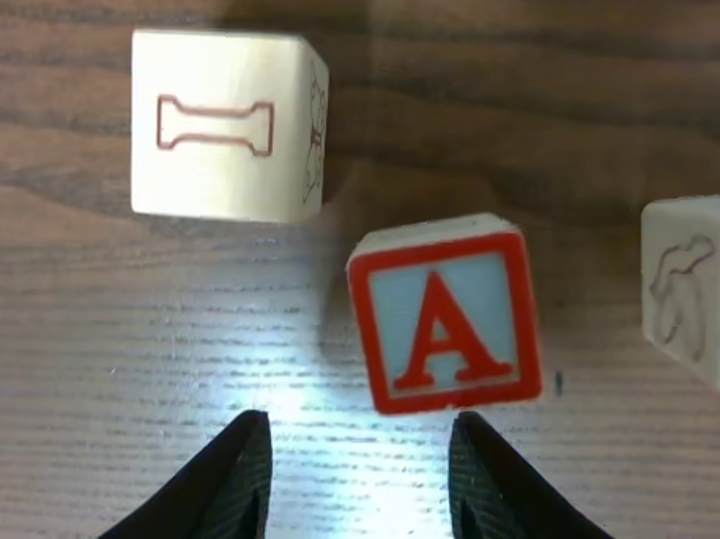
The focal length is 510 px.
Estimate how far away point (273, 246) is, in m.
0.12
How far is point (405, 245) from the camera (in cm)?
8.5
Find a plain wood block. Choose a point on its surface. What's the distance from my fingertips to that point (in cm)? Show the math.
Where the fingertips would meet: pixel (350, 437), depth ≈ 9.5 cm
Plain wood block: pixel (227, 87), depth ≈ 8.3 cm
Ahead = object depth − fingertip depth = 8.3 − 9.5 = -1.2 cm
Right of the fingertips ≈ -2.0 cm
Down from the fingertips ≈ -6.1 cm
Distance = √(ahead² + right² + down²) = √((-1.2)² + (-2.0)² + (-6.1)²) = 6.5 cm
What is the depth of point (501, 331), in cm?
8.5
